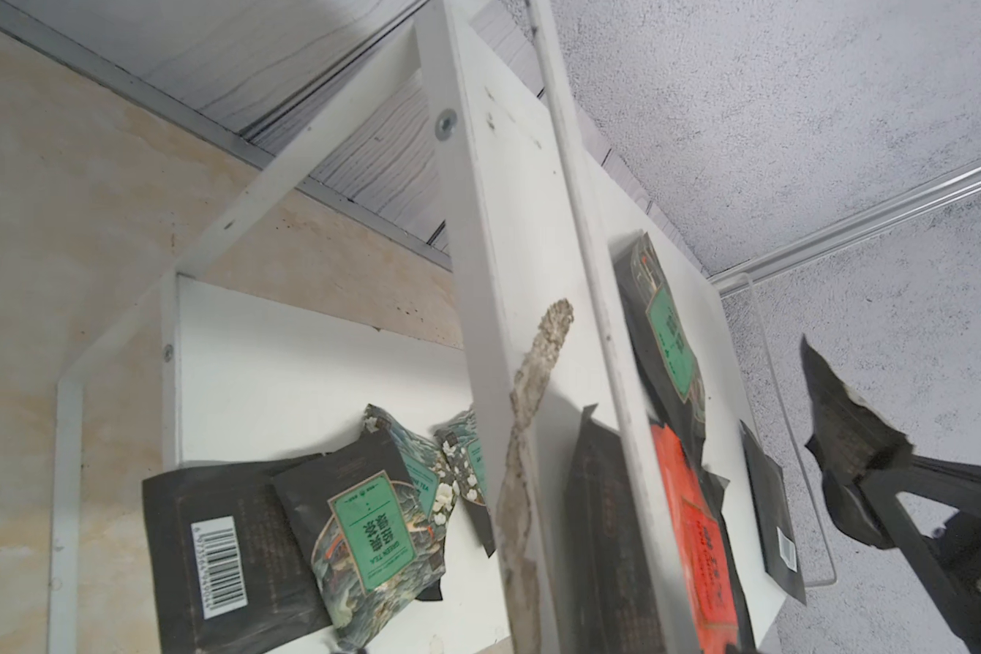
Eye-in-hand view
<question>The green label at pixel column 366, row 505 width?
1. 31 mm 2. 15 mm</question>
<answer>1.</answer>
